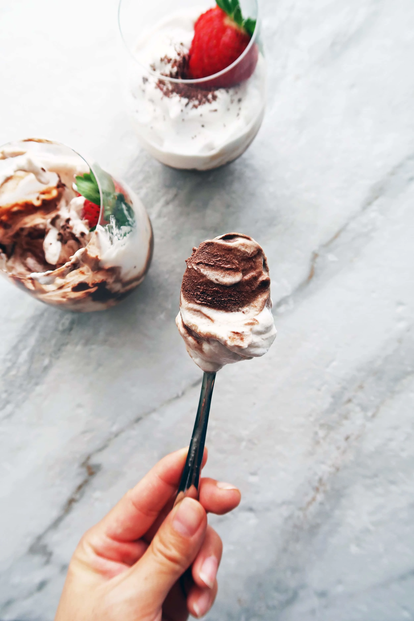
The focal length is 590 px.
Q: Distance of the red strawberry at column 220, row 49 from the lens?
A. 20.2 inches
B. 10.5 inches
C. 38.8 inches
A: B
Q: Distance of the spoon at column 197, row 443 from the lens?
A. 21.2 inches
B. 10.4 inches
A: B
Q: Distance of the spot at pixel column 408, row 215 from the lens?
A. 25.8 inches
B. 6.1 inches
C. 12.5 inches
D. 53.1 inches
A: C
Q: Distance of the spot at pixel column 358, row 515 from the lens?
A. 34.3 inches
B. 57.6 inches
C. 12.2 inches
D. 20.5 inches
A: C
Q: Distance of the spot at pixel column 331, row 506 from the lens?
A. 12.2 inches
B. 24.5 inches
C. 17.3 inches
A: A
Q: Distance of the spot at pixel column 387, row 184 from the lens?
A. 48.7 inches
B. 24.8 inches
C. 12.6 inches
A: C
